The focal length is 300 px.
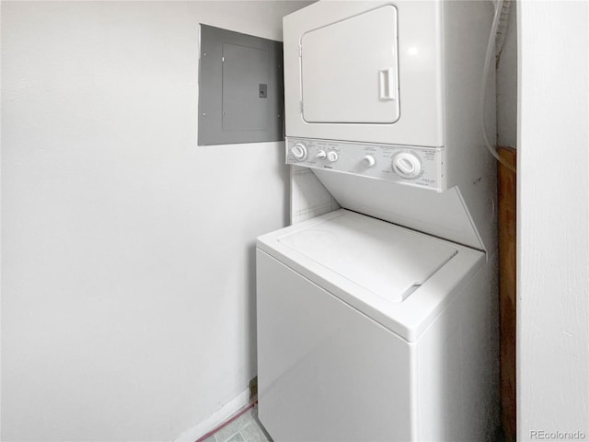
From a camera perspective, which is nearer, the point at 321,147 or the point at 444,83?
the point at 444,83

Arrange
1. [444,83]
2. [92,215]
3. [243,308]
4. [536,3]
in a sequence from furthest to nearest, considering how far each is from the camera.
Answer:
[243,308]
[92,215]
[444,83]
[536,3]

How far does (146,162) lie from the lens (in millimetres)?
1648

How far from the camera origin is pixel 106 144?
1.50m

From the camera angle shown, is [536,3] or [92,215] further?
[92,215]

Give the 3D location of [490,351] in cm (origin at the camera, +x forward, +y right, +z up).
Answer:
(180, 117, -77)

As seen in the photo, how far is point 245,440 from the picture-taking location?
2.14 metres

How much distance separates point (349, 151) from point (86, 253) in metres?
1.44

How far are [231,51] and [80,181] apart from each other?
1138 millimetres

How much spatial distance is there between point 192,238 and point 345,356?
1132mm

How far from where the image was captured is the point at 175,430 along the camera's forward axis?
79.0 inches

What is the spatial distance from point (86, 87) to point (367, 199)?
1.69 meters

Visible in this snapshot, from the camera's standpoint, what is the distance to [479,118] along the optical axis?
152cm

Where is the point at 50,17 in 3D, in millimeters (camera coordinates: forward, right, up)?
(1296, -1048, 871)

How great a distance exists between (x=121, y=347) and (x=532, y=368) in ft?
6.17

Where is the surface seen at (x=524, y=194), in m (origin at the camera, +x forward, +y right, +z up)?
(0.84, 0.64, 0.07)

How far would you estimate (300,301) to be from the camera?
1638 mm

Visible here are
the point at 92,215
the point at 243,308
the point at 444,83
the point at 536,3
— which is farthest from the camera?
the point at 243,308

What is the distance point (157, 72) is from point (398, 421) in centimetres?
201

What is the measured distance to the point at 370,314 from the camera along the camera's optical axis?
1.26 m

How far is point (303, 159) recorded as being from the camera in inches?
73.3

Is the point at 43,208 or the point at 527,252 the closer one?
the point at 527,252

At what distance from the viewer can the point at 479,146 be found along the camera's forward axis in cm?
157
